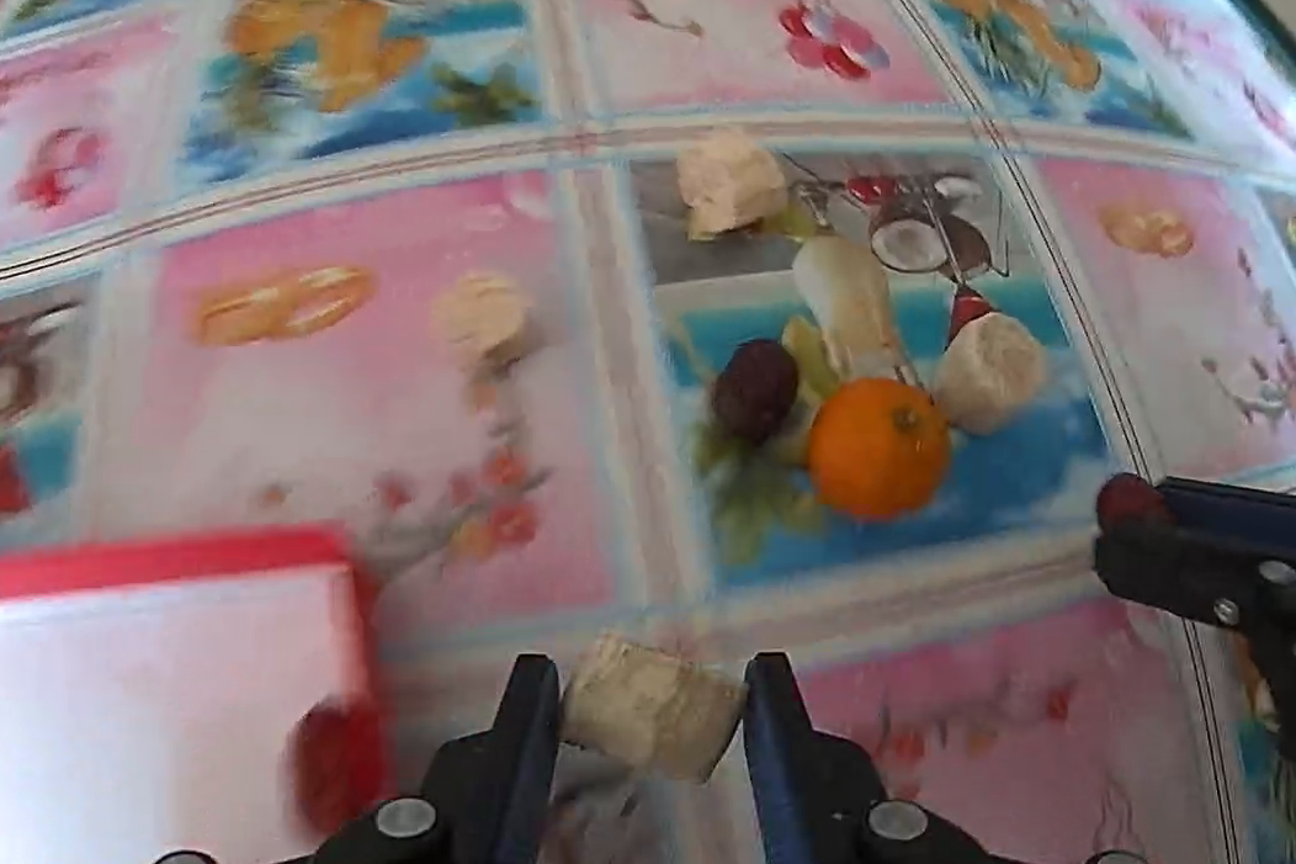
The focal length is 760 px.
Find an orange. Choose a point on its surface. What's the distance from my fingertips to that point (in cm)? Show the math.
Where the fingertips would meet: pixel (645, 686), depth ≈ 13.1 cm
Orange: pixel (876, 457), depth ≈ 15.6 cm
Ahead = object depth - fingertip depth = 15.6 - 13.1 = 2.5 cm
Right of the fingertips ≈ 4.9 cm
Down from the fingertips ≈ -4.1 cm
Total distance = sqrt(ahead^2 + right^2 + down^2) = sqrt(2.5^2 + 4.9^2 + (-4.1)^2) = 6.9 cm
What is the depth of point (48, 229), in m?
0.189
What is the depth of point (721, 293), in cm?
19.5
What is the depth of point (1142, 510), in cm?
14.7
